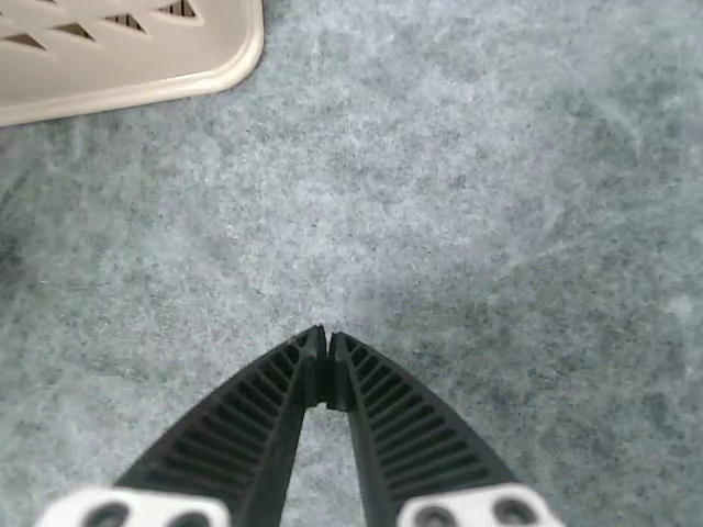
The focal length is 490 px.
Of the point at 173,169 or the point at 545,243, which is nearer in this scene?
the point at 545,243

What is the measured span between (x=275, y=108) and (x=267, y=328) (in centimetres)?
7.4

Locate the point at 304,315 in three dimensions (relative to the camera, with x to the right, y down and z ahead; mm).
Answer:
(-18, 16, 152)

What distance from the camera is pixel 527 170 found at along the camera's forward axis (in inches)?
5.90

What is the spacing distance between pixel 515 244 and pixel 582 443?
0.186 ft

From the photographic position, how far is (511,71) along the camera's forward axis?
157mm

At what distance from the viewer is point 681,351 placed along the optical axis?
5.23 inches

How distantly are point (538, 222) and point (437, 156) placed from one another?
0.04 meters

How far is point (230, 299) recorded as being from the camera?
0.16 meters

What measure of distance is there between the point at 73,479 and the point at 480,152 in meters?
0.16

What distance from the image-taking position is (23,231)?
0.17 meters

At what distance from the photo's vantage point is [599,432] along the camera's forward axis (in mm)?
132

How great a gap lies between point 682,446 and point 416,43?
141 millimetres

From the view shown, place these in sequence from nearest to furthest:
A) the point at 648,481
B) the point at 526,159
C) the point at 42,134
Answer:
the point at 648,481
the point at 526,159
the point at 42,134

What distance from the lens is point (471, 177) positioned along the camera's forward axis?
0.15 m

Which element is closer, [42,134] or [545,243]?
[545,243]

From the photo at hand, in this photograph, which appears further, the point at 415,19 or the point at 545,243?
the point at 415,19

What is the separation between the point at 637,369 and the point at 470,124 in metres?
0.09

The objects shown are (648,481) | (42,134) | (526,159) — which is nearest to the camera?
(648,481)

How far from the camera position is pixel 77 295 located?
164mm

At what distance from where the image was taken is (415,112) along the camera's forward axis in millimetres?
159

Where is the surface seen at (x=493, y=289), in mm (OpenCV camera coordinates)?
(38, 7, 144)

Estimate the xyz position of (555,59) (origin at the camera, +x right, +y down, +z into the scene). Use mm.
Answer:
(60, -64, 155)
